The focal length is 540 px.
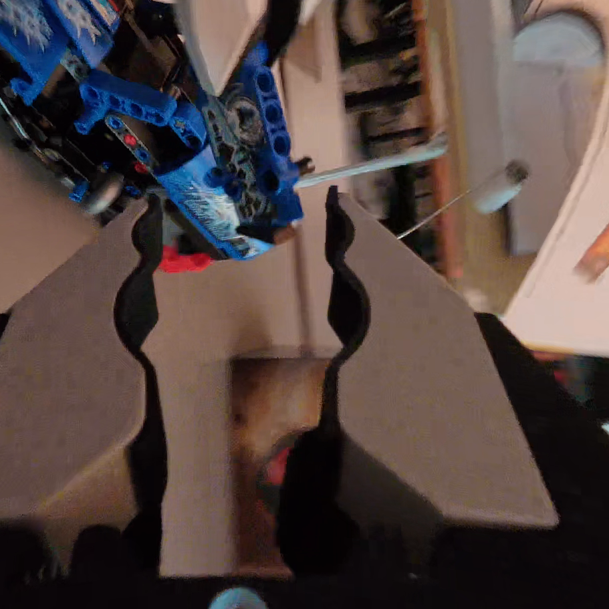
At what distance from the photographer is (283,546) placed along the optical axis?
12.96 inches

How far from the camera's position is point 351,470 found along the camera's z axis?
7.5cm

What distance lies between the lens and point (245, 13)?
0.360 feet

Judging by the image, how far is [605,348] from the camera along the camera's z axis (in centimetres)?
27.6

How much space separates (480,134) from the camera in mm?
265

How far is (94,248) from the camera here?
103 millimetres

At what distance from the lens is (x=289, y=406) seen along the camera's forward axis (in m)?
0.332

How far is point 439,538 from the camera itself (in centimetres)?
6.8

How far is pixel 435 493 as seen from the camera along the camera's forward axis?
0.070 m
